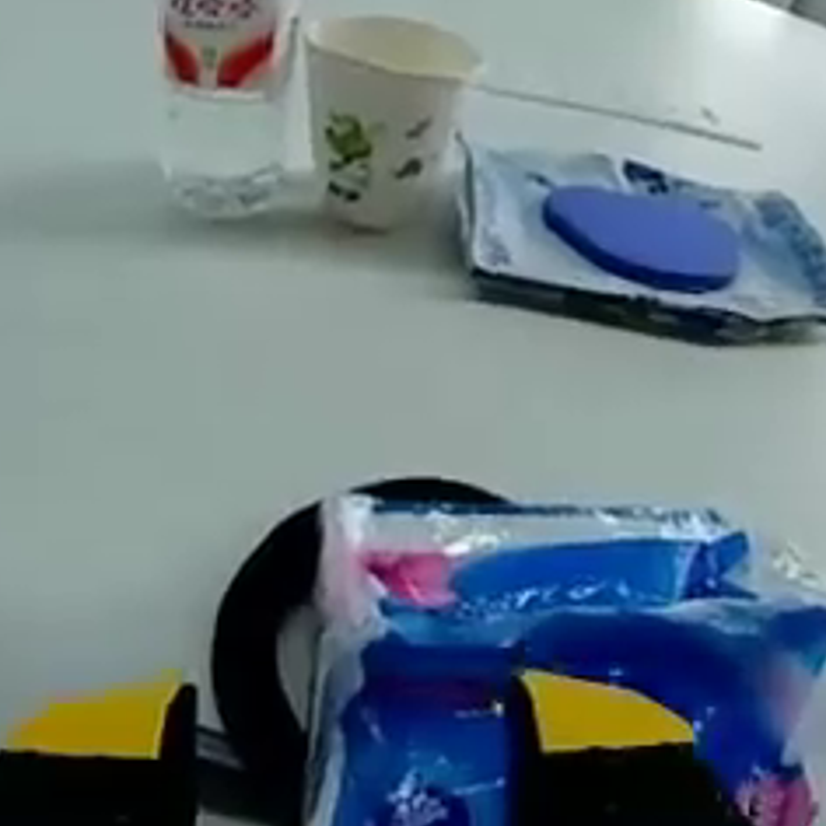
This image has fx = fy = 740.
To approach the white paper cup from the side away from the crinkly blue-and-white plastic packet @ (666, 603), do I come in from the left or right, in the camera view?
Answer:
left
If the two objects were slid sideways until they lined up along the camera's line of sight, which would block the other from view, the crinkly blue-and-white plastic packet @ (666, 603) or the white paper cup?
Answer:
the crinkly blue-and-white plastic packet
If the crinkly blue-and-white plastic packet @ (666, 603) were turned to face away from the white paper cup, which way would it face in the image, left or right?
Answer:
right
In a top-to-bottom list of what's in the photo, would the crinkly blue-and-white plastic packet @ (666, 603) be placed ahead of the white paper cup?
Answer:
no
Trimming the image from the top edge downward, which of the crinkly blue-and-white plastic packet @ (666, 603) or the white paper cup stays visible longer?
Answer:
the crinkly blue-and-white plastic packet
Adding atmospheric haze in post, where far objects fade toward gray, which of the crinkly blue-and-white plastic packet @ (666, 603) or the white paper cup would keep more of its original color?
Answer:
the crinkly blue-and-white plastic packet
